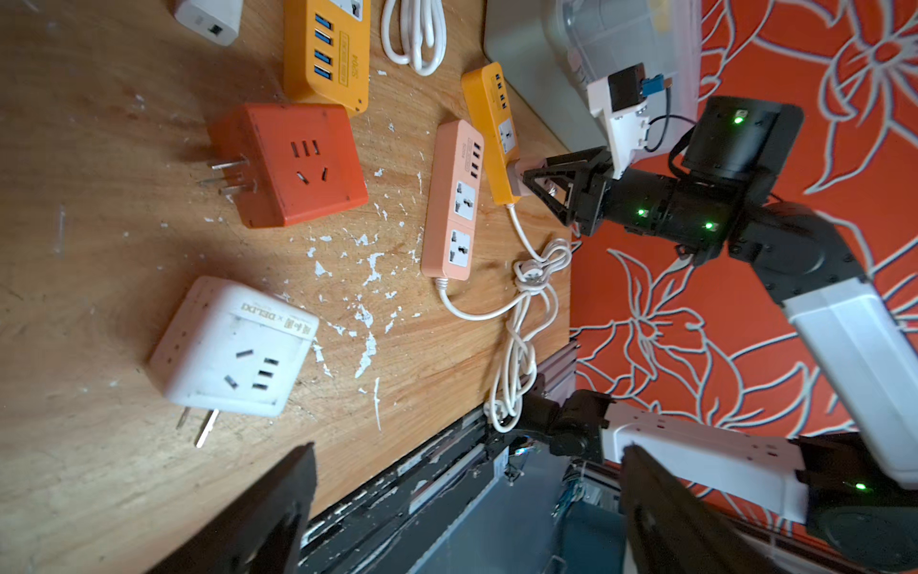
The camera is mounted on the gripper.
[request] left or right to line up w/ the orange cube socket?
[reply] Left.
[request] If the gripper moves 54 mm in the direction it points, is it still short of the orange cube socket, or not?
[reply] Yep.
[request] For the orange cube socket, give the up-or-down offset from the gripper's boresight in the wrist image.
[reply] Up: 68 mm.
